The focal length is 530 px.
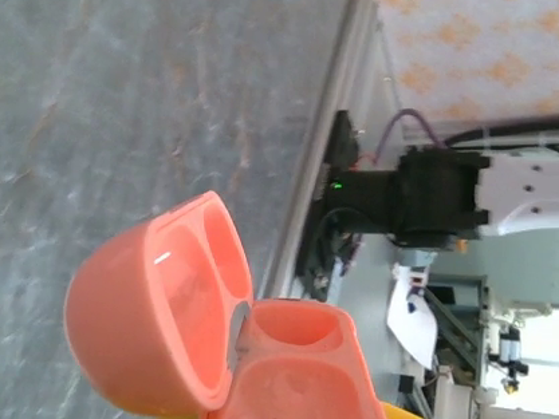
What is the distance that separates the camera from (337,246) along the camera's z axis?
0.537 meters

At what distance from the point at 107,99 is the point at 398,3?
543 millimetres

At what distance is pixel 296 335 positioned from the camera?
0.089 metres

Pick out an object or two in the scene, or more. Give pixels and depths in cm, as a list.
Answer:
- charging case (284, 411): 6.3 cm

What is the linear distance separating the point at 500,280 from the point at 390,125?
3.167 meters

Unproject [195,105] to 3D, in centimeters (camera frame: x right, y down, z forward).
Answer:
(-5.0, -6.2, 31.7)

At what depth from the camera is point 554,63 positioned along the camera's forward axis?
706 mm

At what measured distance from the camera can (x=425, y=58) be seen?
0.750 m

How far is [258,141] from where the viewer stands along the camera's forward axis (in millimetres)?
392

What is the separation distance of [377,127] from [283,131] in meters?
0.308

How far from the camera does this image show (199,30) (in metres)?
0.320

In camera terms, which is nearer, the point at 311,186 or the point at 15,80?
the point at 15,80

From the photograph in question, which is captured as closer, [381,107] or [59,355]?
[59,355]

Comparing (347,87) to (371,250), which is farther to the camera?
(371,250)

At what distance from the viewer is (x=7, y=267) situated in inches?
7.85

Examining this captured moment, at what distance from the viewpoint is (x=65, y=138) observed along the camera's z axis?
8.89 inches

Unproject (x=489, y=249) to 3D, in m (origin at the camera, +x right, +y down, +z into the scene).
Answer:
(1.386, 0.266, 3.452)

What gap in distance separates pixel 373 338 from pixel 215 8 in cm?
50.8
